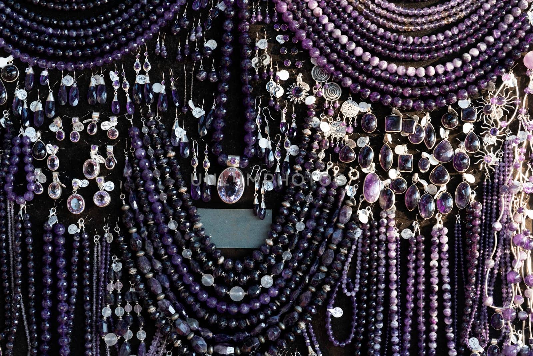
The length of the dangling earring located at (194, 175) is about 1.9 inches.
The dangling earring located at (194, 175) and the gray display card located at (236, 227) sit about 2.2 inches from each other.
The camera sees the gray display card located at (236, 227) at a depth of 23.4 inches.
